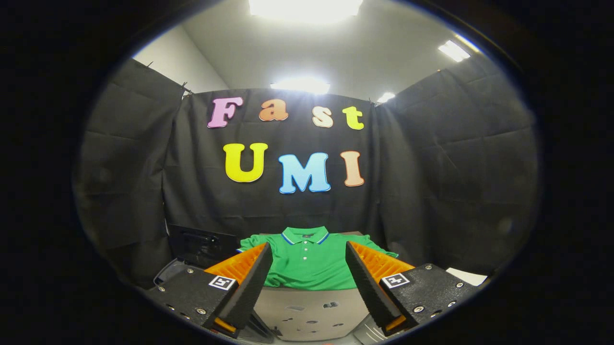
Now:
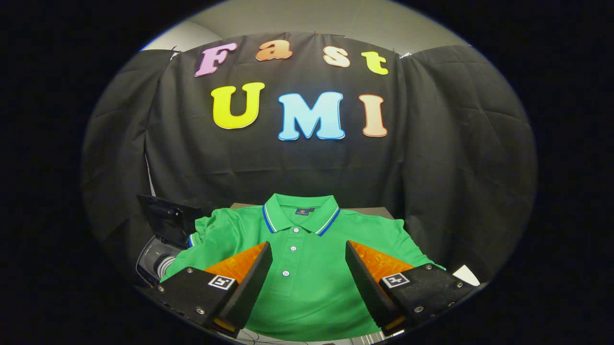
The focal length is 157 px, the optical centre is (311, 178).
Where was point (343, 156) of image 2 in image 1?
[330, 204]
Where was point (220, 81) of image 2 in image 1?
[230, 136]
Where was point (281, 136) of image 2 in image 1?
[281, 190]
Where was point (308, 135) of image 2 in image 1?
[302, 189]
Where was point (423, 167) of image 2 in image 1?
[395, 204]
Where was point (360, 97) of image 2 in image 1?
[341, 154]
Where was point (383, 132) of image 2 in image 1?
[361, 181]
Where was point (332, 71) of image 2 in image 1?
[319, 132]
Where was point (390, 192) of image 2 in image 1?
[373, 228]
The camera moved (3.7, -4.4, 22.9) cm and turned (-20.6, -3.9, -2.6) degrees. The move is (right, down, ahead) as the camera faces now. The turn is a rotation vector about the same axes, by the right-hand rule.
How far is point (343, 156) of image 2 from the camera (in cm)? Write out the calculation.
In image 1: (330, 204)
Lens distortion: small
With the camera's turn undone = (330, 204) rotated by (20.6, 3.9, 2.6) degrees = (341, 148)
Shift in y = 148 − 156 = -8 px, too small to triangulate
Depth by eye ≈ 83.6 cm
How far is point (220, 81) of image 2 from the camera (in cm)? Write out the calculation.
In image 1: (230, 136)
Lens distortion: too large to triangulate
Depth by eye ≈ 64.4 cm
